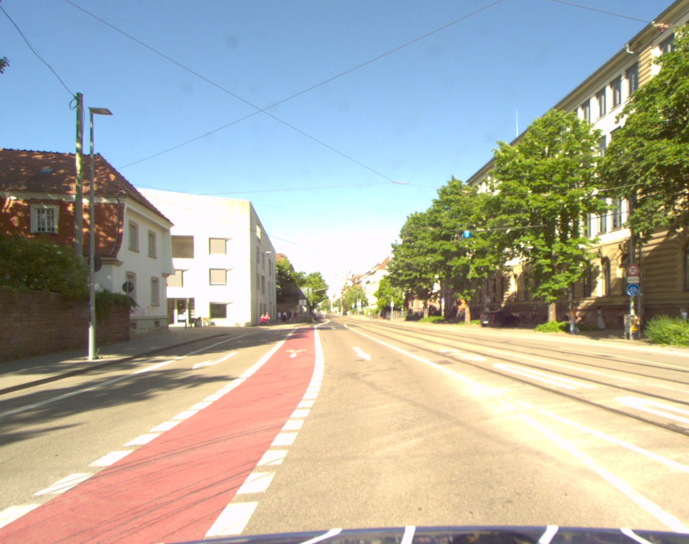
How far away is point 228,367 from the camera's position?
13790 mm

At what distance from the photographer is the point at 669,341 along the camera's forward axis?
15.6 meters

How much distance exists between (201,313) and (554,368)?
42180mm

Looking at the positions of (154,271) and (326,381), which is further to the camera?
(154,271)

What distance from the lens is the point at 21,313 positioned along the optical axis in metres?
16.1

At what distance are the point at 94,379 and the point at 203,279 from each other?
35943mm

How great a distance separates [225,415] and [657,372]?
10509mm

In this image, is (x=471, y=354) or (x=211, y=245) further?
(x=211, y=245)

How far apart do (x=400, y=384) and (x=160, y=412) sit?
482cm

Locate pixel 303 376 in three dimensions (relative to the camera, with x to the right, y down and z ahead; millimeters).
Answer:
(-1000, 2833, 11409)

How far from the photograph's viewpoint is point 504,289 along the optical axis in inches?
1863

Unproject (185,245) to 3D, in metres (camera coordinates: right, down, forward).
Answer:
(-16.21, -2.52, 48.52)

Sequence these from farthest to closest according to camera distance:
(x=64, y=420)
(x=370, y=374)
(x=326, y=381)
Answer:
(x=370, y=374) > (x=326, y=381) > (x=64, y=420)

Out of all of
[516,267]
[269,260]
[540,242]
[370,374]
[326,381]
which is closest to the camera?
[326,381]

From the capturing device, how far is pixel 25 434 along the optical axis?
708 centimetres

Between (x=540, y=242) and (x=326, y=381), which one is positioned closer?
(x=326, y=381)

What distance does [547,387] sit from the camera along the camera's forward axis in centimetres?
809

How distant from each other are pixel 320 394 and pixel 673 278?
24.4 m

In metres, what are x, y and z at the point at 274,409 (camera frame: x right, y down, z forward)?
(-1.20, 2.48, 7.62)

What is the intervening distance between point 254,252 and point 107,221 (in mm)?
25262

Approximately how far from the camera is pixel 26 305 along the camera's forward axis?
16.4m

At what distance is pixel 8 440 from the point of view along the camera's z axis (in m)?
6.77

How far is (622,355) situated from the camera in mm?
13454
